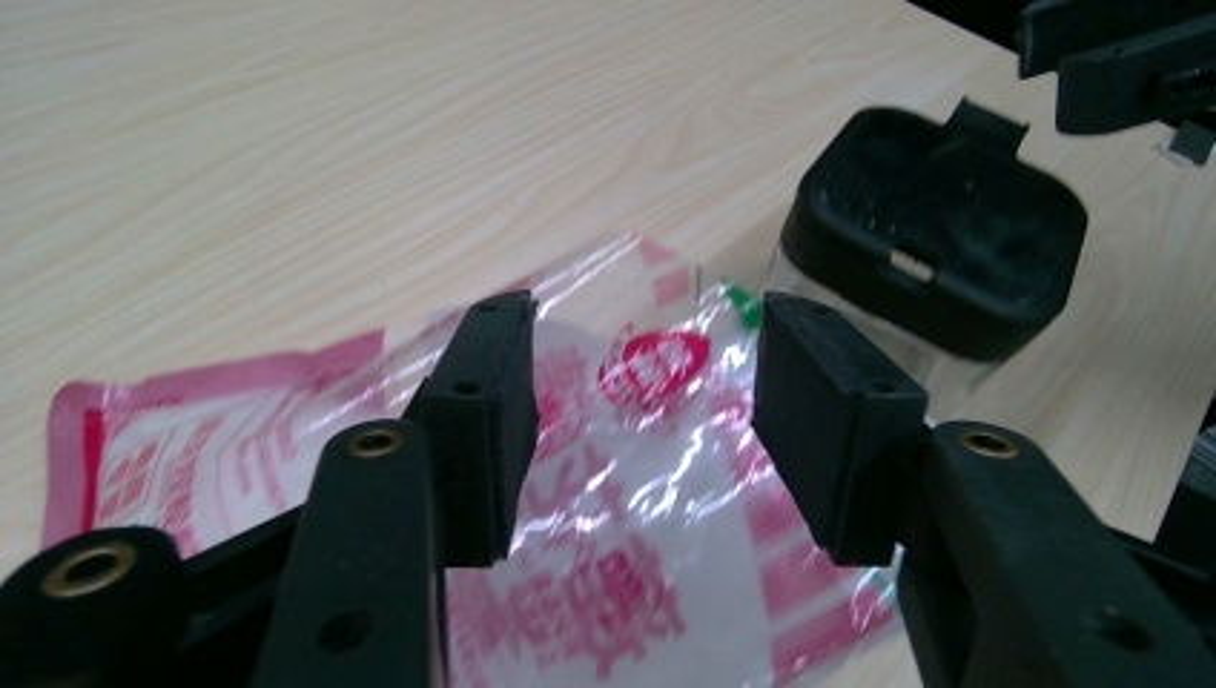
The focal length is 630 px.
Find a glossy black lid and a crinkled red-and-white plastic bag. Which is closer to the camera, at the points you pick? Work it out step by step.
Glossy black lid: pixel (930, 239), depth: about 16.6 cm
Crinkled red-and-white plastic bag: pixel (216, 442), depth: about 19.9 cm
Compare the depths: 16.6 < 19.9
Closer: glossy black lid
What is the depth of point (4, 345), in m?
0.212
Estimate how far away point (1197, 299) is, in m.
0.300
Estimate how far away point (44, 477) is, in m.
0.188
